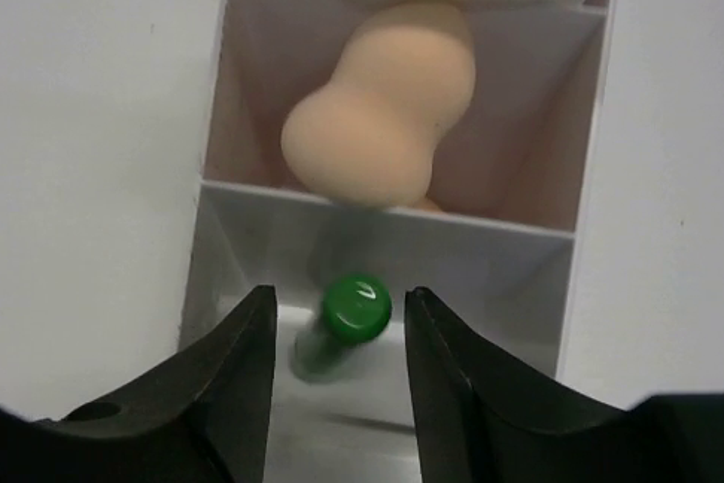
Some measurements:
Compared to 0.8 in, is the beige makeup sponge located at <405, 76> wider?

yep

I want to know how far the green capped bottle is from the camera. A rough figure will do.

6 in

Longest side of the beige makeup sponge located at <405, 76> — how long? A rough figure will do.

2 in

